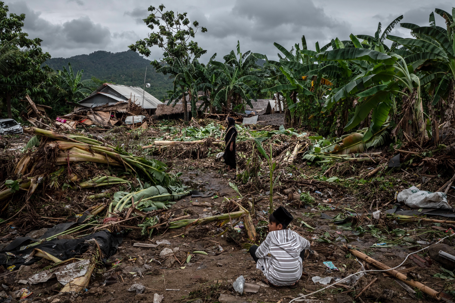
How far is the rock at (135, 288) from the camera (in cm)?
267.2
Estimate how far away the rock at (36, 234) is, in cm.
382.6
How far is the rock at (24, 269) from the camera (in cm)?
295.9
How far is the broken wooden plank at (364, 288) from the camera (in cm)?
245.3
